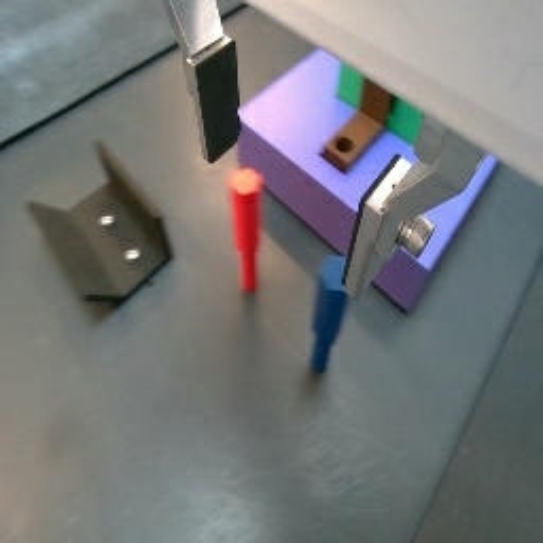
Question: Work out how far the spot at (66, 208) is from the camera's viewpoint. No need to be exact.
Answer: Approximately 37 centimeters

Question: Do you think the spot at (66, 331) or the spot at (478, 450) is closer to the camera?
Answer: The spot at (478, 450)

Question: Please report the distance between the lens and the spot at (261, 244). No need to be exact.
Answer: Approximately 35 centimeters

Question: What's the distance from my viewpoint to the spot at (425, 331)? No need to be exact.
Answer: Approximately 30 centimeters

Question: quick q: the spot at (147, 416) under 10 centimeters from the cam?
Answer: No

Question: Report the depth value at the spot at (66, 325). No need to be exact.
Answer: Approximately 30 centimeters

